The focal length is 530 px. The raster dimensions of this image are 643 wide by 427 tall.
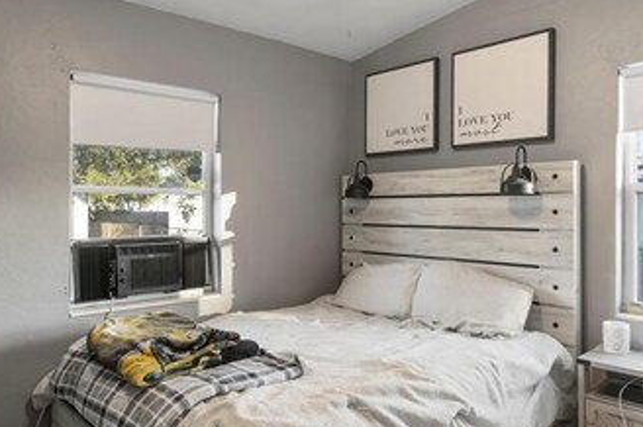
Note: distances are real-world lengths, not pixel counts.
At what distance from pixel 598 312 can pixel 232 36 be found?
8.67 feet

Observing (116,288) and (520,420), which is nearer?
(520,420)

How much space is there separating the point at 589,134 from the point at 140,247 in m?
2.50

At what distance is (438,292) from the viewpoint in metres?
3.07

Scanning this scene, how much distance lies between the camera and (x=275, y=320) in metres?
2.96

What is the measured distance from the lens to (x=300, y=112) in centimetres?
372

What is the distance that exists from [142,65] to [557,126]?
2336 millimetres

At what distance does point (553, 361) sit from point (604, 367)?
22 centimetres

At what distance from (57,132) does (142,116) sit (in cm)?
49

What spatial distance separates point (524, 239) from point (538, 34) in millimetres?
1157

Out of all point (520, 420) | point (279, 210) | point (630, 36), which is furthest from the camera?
point (279, 210)

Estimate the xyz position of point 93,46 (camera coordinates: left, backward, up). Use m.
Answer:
(1.22, -2.69, 0.89)

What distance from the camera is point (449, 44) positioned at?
3.44 metres

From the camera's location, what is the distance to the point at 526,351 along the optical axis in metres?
2.55

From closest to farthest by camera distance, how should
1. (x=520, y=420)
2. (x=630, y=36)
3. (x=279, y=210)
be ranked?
(x=520, y=420) < (x=630, y=36) < (x=279, y=210)

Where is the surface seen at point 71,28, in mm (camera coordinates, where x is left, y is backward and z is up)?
(1296, -2615, 955)

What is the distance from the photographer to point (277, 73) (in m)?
3.56

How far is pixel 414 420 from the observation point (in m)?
1.82

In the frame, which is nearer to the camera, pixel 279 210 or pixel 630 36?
pixel 630 36

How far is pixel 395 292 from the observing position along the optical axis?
3.26 meters

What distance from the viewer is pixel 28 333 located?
2.49 metres

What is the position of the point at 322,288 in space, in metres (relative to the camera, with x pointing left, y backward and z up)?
(0.01, -3.88, -0.56)
